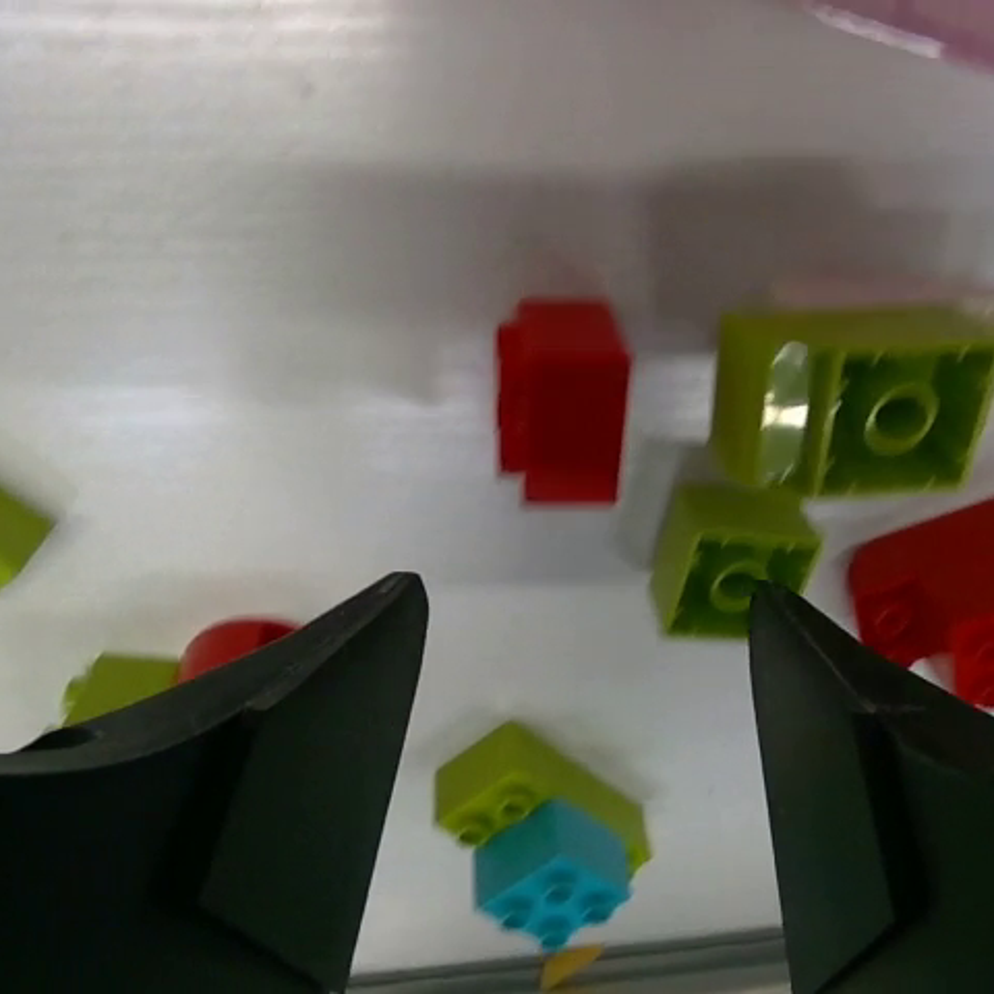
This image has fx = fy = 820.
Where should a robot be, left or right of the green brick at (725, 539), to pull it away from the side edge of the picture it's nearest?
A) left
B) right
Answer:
A) left
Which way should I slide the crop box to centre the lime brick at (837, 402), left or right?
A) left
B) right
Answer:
B) right
